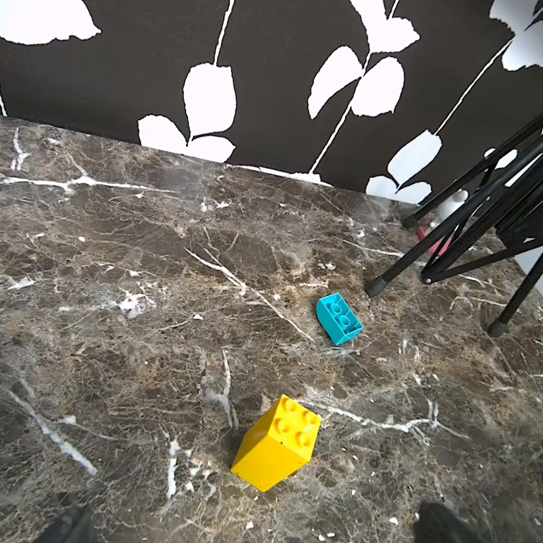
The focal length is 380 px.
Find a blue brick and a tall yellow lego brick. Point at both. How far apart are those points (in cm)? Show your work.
Blue brick: at (338, 320), depth ≈ 41.1 cm
Tall yellow lego brick: at (275, 453), depth ≈ 25.0 cm
Difference across the image ≈ 11.1 cm
Depth difference = 41.1 - 25.0 = 16.1 cm
Straight-line distance = √(difference across the image² + depth difference²) = √(11.1² + 16.1²) = 19.6 cm
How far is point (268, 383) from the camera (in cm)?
35.5
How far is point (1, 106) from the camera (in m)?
0.450
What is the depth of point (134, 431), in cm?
28.7
